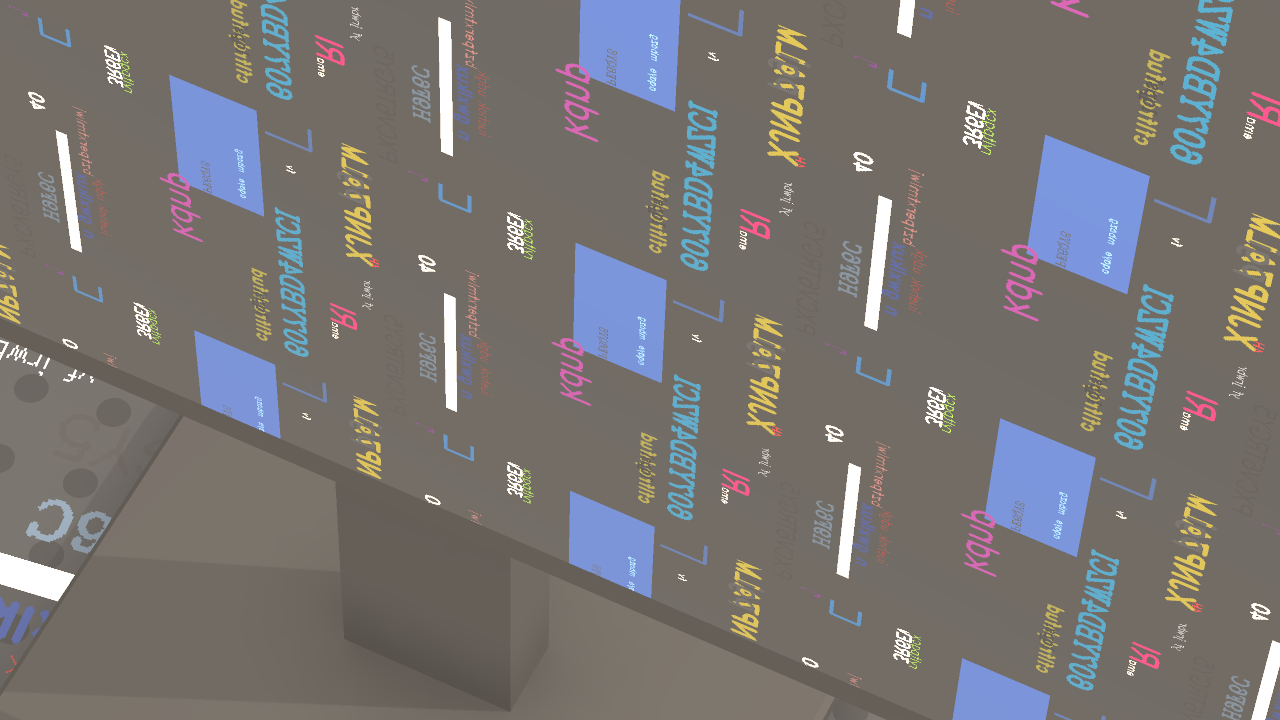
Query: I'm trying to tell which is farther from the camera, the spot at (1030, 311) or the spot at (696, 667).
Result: the spot at (696, 667)
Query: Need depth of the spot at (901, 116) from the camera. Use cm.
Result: 104.8 cm
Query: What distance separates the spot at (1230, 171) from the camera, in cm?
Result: 100.9 cm
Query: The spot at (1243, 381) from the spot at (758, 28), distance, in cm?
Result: 13.7 cm
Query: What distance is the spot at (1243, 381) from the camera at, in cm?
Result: 106.6 cm
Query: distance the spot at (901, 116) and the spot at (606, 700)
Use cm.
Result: 37.4 cm
